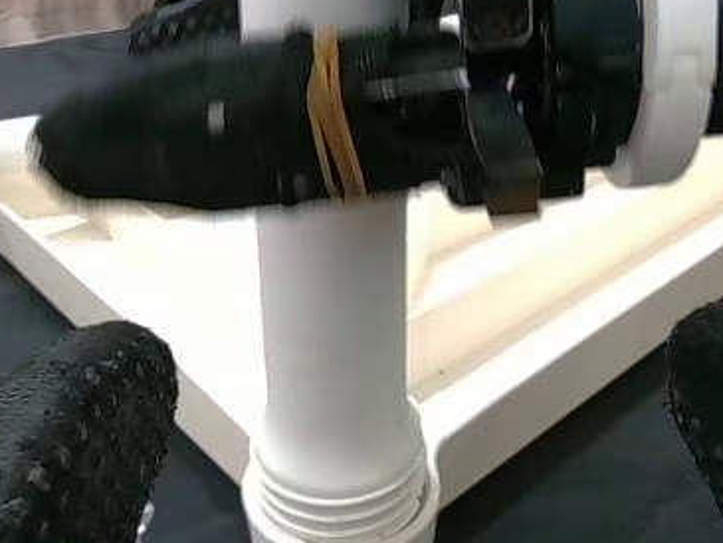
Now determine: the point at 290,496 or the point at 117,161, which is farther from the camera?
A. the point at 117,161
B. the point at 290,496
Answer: B
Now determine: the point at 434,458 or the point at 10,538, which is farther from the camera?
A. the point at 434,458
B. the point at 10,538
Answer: A
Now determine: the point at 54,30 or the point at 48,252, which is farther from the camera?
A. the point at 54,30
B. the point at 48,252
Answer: A
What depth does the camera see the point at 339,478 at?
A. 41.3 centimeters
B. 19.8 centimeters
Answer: B
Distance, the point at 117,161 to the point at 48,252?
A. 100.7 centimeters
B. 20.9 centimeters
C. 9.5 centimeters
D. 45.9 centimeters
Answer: B
